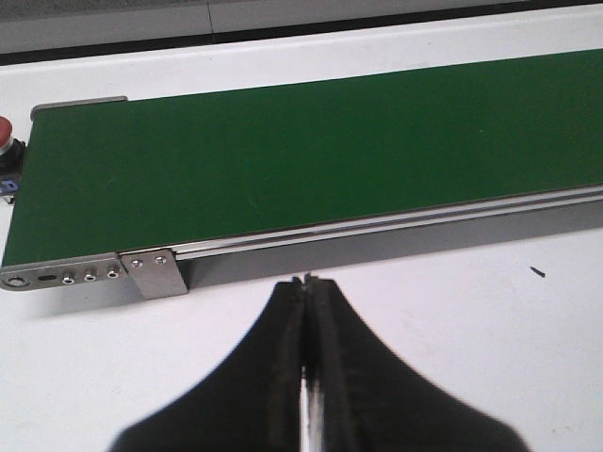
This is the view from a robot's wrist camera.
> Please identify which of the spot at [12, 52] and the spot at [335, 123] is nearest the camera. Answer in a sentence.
The nearer one is the spot at [335, 123].
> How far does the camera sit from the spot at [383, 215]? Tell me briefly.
About 33.2 cm from the camera.
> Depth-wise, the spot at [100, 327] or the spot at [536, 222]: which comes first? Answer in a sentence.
The spot at [100, 327] is closer to the camera.
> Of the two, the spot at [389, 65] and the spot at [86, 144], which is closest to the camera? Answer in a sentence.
The spot at [86, 144] is in front.
